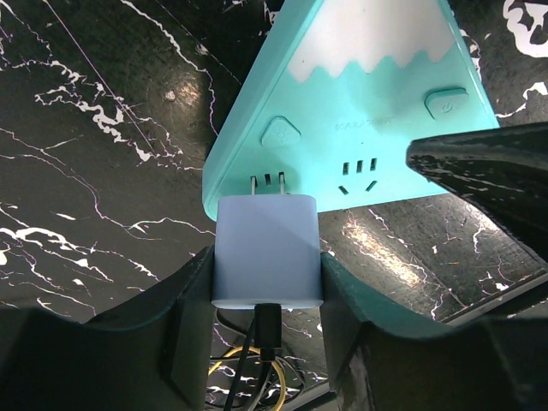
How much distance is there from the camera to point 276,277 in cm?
12.1

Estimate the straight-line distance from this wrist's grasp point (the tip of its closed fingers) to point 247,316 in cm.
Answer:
14.2

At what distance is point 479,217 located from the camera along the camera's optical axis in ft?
0.74

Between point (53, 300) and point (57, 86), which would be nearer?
point (57, 86)

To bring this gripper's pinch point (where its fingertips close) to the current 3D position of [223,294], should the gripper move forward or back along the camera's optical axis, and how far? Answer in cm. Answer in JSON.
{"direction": "back", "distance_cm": 3.0}

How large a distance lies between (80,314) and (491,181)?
28.0cm

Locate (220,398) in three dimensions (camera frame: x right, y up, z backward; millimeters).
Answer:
(-59, -205, -358)

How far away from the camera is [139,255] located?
0.22 meters

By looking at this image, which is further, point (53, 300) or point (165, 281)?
point (53, 300)

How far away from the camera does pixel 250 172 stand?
14.7 cm

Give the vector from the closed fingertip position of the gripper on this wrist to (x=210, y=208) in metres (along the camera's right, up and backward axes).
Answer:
(-0.030, 0.019, -0.013)

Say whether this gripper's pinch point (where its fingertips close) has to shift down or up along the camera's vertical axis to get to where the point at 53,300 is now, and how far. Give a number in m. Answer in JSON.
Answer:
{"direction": "down", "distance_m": 0.048}

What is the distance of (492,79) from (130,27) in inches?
6.85

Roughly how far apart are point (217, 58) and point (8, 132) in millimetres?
112

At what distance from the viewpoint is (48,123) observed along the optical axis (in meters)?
0.16

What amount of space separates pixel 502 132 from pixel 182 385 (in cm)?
10.3

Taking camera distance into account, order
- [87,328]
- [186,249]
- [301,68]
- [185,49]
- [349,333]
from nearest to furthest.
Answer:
[87,328] → [349,333] → [301,68] → [185,49] → [186,249]

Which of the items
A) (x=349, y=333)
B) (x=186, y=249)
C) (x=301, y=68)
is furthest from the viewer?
(x=186, y=249)

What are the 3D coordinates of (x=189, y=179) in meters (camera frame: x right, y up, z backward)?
(-0.048, 0.017, -0.189)

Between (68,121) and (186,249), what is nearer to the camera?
(68,121)

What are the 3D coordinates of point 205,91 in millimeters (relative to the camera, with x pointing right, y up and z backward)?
(-33, 56, -160)

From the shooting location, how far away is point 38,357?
36 millimetres

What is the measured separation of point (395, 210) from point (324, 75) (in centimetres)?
12.5

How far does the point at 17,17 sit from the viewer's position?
0.14 meters

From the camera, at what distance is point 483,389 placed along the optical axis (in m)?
0.04

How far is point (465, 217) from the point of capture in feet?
0.73

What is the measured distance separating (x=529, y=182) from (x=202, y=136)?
0.460 ft
